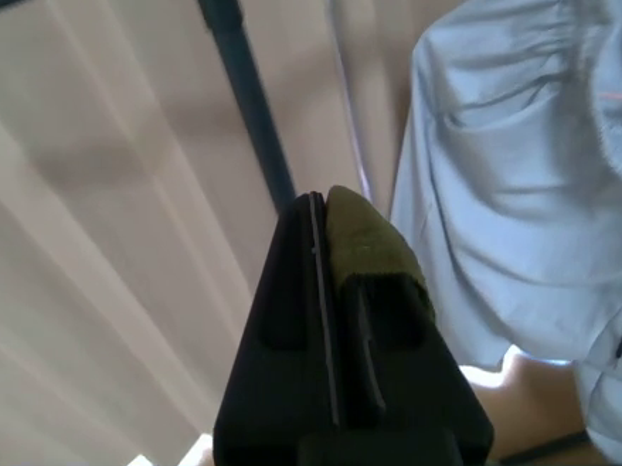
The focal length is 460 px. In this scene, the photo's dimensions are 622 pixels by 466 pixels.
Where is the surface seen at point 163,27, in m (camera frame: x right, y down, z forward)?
(-0.161, -0.224, 0.490)

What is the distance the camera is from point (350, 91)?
0.608 metres

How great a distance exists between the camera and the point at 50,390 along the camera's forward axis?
0.803m

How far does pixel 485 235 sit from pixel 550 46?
0.239 m

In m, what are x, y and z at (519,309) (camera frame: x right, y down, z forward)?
(0.254, 0.093, 0.574)

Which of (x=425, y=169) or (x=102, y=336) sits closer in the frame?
(x=425, y=169)

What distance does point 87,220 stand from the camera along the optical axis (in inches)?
24.04

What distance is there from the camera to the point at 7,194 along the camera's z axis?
21.79 inches

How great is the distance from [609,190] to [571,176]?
0.113ft

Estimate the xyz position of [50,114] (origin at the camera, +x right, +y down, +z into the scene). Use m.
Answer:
(-0.302, -0.138, 0.513)

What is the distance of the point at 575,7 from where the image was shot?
33.9 cm

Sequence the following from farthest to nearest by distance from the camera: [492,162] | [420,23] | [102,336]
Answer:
[102,336] > [420,23] > [492,162]

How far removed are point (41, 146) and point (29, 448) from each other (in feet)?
2.306

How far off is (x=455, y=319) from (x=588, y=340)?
0.680ft

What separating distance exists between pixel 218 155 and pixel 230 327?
0.359 metres

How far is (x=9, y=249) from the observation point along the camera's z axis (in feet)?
1.970

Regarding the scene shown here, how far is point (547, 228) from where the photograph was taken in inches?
20.08

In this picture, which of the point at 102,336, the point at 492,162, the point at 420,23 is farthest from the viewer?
the point at 102,336

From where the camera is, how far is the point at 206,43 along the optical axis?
1.690ft

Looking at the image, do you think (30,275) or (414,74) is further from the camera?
(30,275)

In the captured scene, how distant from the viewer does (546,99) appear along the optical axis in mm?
398

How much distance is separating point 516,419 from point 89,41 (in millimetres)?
1142

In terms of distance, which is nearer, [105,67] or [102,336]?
[105,67]
